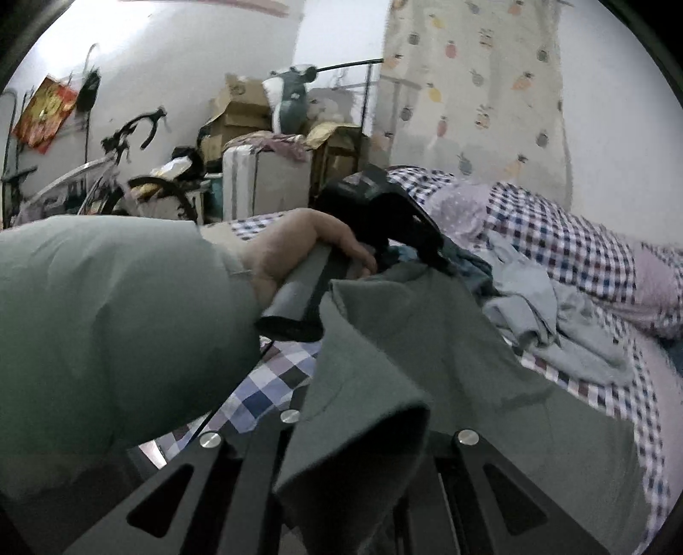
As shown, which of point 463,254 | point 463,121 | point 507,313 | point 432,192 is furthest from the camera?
point 463,121

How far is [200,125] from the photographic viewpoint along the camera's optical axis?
50.71 inches

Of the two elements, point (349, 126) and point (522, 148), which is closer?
point (522, 148)

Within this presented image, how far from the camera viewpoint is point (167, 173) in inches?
42.54

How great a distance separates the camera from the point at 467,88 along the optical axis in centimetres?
94.3

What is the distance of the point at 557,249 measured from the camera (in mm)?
615

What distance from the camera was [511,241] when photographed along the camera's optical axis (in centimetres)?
71.2

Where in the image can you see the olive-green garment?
[431,342]

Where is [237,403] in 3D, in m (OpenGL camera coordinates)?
(-0.098, -0.107, -0.232)

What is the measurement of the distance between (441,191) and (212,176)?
124.7 cm

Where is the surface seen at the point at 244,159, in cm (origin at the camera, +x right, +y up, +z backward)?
(-42.7, 63.3, -105.0)

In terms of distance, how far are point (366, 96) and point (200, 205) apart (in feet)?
3.912

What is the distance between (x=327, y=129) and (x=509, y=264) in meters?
1.191

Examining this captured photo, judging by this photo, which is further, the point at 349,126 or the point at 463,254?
the point at 349,126

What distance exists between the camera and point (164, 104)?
3.395ft

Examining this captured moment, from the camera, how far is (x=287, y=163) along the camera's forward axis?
3.817 ft

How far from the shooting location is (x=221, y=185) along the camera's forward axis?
1.276 m

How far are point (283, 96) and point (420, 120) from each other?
0.809 metres
